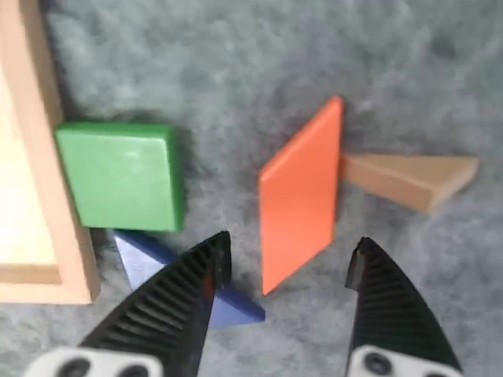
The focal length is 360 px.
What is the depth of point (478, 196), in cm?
12.1
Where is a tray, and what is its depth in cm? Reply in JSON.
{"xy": [67, 251], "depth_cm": 12.6}
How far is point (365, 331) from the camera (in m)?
0.083
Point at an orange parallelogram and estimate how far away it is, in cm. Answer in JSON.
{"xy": [302, 196], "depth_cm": 11.5}
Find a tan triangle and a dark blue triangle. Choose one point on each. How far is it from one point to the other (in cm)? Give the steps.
Tan triangle: at (409, 179), depth: about 10.2 cm
Dark blue triangle: at (137, 255), depth: about 12.7 cm
Difference across the image: about 8.9 cm
Depth difference = 12.7 - 10.2 = 2.5 cm
Total distance = sqrt(difference across the image^2 + depth difference^2) = sqrt(8.9^2 + 2.5^2) = 9.2 cm
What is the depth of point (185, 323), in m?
0.086
